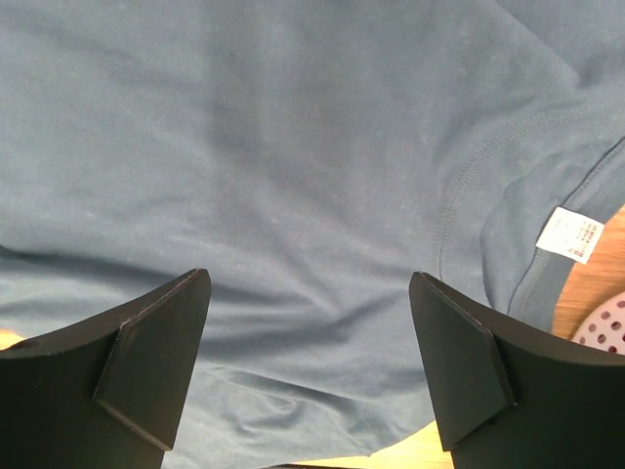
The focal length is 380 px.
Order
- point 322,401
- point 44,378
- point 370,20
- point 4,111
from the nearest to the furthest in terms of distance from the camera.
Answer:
point 44,378, point 370,20, point 4,111, point 322,401

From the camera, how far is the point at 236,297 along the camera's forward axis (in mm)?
265

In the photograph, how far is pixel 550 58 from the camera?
0.194 m

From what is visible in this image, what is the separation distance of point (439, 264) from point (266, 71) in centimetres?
15.7

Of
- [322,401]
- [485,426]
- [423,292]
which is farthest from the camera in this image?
[322,401]

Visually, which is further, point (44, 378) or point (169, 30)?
point (169, 30)

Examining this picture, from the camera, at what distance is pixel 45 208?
9.49 inches

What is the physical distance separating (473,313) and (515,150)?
6.04 inches

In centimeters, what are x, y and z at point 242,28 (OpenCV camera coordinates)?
(-3.6, -10.5, 19.4)

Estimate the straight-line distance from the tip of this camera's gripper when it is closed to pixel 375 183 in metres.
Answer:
0.099

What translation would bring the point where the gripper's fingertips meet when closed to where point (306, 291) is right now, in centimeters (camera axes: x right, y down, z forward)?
(-0.3, 2.1, 11.1)

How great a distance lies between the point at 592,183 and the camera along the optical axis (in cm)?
22.1

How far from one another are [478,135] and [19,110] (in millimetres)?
260

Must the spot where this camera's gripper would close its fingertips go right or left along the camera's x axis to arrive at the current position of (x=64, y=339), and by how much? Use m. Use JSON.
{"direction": "left", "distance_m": 0.048}

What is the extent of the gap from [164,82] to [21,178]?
0.370 feet

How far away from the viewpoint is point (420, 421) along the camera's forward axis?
30.9 cm

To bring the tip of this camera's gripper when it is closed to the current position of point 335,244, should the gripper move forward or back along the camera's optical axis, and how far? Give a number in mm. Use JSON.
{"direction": "forward", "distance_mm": 95}

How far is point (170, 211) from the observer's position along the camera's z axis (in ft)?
0.783

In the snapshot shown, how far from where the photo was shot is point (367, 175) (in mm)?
224

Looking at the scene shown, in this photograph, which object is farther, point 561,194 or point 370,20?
point 561,194

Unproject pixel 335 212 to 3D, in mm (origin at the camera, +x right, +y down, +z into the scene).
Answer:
(13, -13, 235)

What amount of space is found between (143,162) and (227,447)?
25.4 centimetres

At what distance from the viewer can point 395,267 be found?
25.0 cm

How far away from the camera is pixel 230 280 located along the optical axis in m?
0.259

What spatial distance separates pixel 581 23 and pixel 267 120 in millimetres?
166

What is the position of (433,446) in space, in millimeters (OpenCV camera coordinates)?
(101, 180, 321)
